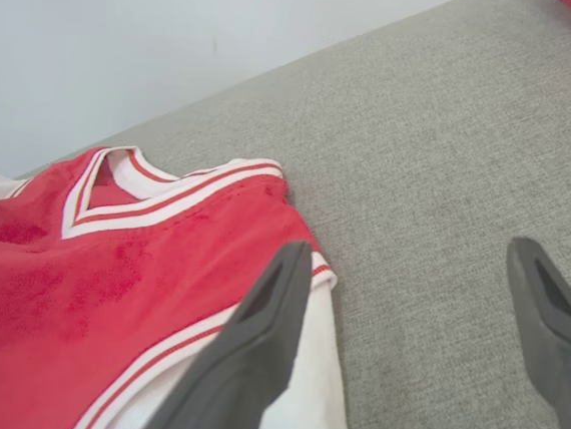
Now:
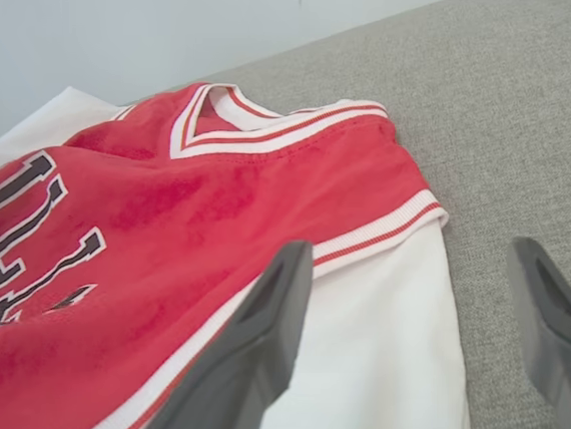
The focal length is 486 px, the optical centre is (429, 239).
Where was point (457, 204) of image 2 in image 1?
[347, 266]
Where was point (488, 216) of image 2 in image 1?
[378, 275]
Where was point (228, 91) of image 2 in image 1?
[129, 154]
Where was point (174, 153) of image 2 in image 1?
[66, 230]
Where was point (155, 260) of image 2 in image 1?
[36, 355]
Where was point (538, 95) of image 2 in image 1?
[431, 139]
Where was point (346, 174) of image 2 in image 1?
[229, 245]
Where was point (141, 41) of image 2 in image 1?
[50, 100]
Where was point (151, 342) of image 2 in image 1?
out of view
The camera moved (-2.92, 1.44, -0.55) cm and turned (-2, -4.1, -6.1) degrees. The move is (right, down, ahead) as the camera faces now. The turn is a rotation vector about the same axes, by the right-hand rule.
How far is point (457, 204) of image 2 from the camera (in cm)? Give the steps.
In image 1: (347, 266)
Lens distortion: small
With the camera's turn undone = (347, 266) rotated by (2, 4.1, 6.1) degrees = (381, 242)
Shift in x = 381 - 457 = -76 px
Pixels from centre = 381 - 429 = -48 px
Depth = (focal length * move right - pixels from centre * move ahead) / shift = (486 * (-2.92) - (-48) * (-0.55)) / (-76) = (-1419.12 - 26.4) / (-76) = -1445.52 / (-76) = 19.0 cm
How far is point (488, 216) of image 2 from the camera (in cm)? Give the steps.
In image 1: (378, 275)
Lens distortion: small
With the camera's turn undone = (378, 275) rotated by (2, 4.1, 6.1) degrees = (410, 254)
Shift in x = 410 - 488 = -78 px
Pixels from centre = 410 - 429 = -19 px
Depth = (focal length * move right - pixels from centre * move ahead) / shift = (486 * (-2.92) - (-19) * (-0.55)) / (-78) = (-1419.12 - 10.45) / (-78) = -1429.57 / (-78) = 18.3 cm
